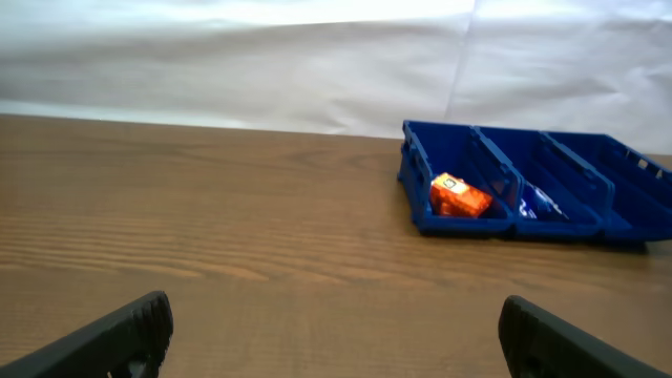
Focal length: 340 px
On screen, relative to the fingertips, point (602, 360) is lower.
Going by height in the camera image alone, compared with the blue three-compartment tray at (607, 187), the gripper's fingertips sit lower.
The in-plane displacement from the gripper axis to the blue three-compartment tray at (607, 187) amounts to 27.8 cm to the right and 8.3 cm down.
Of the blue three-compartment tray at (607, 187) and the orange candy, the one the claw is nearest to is the orange candy.
